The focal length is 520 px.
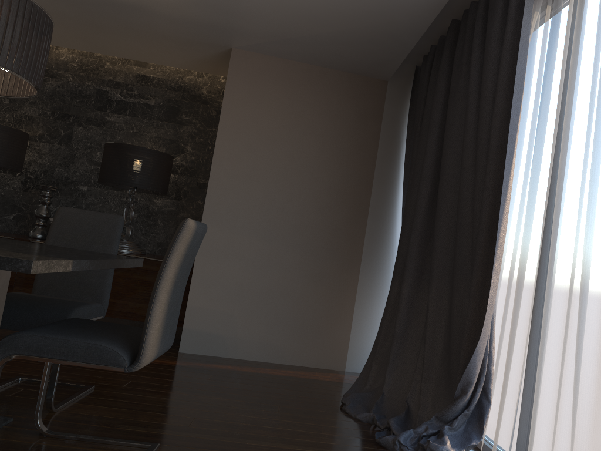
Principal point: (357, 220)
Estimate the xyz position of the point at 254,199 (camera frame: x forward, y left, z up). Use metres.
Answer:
(4.23, 0.84, 0.17)

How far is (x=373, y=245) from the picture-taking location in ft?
14.4

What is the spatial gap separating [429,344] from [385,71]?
2.32 metres

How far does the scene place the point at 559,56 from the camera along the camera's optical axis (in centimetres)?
258

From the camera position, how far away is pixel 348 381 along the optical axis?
394 centimetres

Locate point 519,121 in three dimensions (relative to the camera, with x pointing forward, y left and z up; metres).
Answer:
(2.58, -0.81, 0.49)

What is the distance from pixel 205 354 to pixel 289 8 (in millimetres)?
2665

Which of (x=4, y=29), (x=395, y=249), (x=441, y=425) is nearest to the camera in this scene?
(x=4, y=29)

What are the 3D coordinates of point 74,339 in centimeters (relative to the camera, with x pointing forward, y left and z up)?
(180, 98, -42)

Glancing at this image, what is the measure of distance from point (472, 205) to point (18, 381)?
8.72ft

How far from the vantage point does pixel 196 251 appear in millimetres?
2174

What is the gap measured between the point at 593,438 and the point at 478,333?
82cm

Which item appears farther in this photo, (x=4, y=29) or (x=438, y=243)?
(x=438, y=243)

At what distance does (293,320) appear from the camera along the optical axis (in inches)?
167

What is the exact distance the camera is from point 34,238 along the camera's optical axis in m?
4.57

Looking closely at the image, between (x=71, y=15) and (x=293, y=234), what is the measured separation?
247cm

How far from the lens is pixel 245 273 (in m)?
4.18

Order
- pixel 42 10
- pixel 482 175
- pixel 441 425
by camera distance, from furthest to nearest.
pixel 482 175
pixel 441 425
pixel 42 10

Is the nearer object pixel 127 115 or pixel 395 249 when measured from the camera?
pixel 395 249

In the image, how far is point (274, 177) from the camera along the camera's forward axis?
4271mm

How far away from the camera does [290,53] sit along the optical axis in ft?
13.8

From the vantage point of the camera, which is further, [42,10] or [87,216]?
[87,216]

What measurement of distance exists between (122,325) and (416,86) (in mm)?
3226
